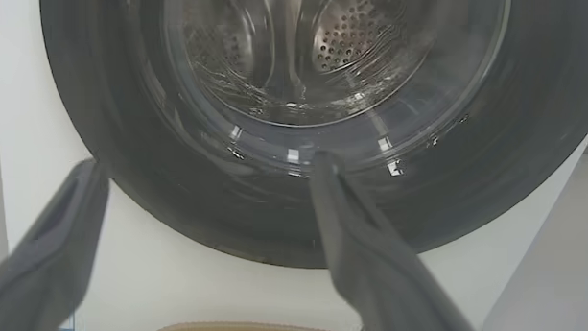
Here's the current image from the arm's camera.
1. What distance separates the point at (305, 140) from the camera? Answer in mm. A rough figure will do. Leave out the unit.
511
2. Checking: how far is the point at (301, 246) from my camera right now? Answer in mm. A rough figure will do. Leave out the unit.
496
3. Give the depth of the point at (107, 67) relative to the camera. Answer in mm. A rough figure will do. Leave out the unit.
383
4. From where this photo was taken, how far away is the point at (435, 184)? Answer in mm. A rough figure will do. Leave out the unit.
479
5. How far from the camera would you say the point at (294, 90) is? Answer in mm. A rough figure will do. Leave out the unit.
491
6. The point at (361, 150) is how far from the camera? Answer in mm. A rough figure will do. Leave out the unit.
507
7. For this image, determine the depth of the point at (399, 190). Answer in mm. A rough figure will do. Leave out the unit.
484
